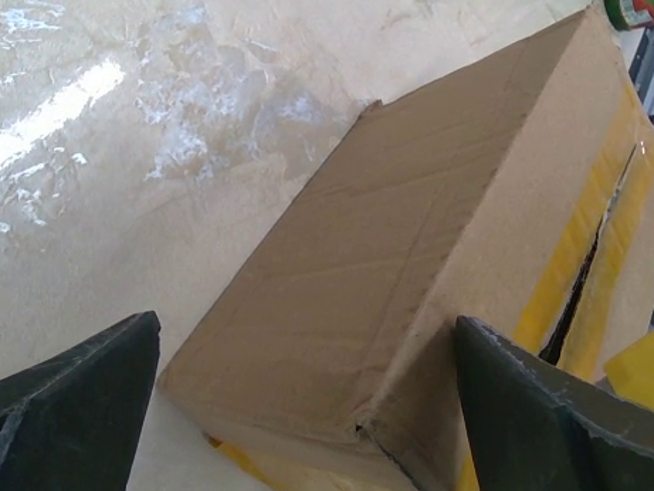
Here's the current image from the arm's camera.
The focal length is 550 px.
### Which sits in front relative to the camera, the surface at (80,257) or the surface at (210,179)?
surface at (80,257)

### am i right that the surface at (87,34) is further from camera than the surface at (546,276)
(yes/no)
Yes.

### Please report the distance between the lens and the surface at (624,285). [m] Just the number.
0.214

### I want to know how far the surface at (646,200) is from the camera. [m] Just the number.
0.234

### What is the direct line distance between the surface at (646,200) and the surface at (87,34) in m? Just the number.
0.248

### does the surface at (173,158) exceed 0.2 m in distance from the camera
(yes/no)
Yes.

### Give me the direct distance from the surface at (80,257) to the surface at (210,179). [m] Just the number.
0.070

